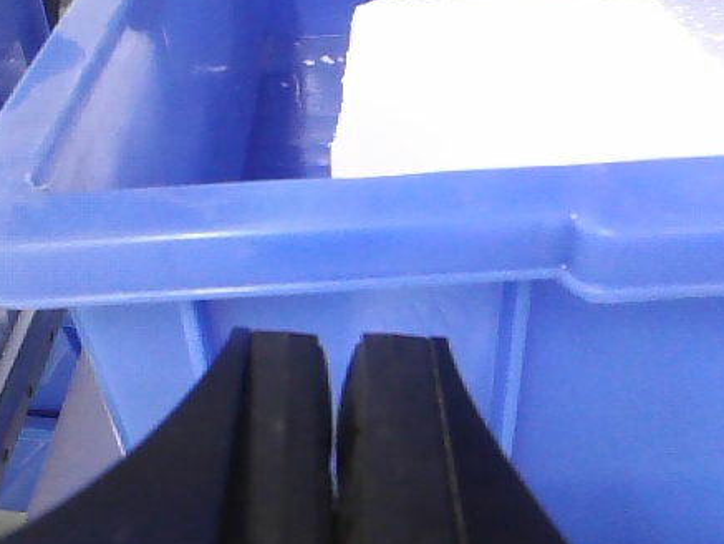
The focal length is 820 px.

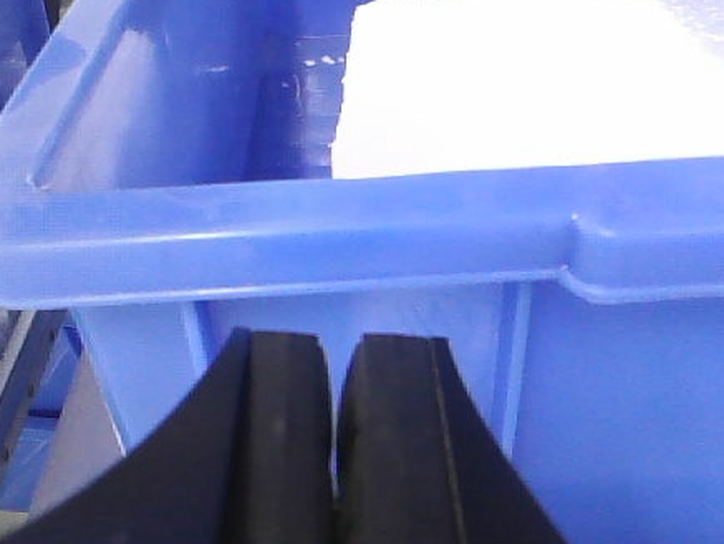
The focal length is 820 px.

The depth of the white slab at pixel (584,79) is 15.0 inches.
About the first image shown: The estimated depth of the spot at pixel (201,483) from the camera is 3.1 inches.
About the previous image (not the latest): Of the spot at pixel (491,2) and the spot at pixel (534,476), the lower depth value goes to the spot at pixel (534,476).
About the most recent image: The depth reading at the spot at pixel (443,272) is 6.0 inches.
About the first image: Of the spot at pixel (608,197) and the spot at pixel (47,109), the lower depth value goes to the spot at pixel (608,197).
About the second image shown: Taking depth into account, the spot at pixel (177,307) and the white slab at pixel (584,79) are 10.7 inches apart.
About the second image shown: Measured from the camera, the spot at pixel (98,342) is 7.0 inches away.
